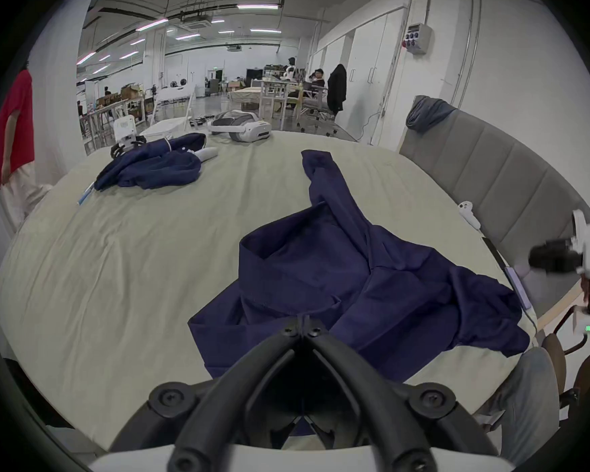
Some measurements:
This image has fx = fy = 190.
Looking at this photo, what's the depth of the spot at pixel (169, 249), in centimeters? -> ~28.0 centimeters.
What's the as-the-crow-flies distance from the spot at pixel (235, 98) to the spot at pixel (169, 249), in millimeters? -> ~4994 millimeters.
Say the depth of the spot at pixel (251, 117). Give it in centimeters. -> ~68.0 centimeters.
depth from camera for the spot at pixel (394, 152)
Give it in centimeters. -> ~95.2 centimeters.
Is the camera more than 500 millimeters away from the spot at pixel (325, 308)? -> Nope.
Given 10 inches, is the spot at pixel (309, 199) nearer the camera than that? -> Nope.
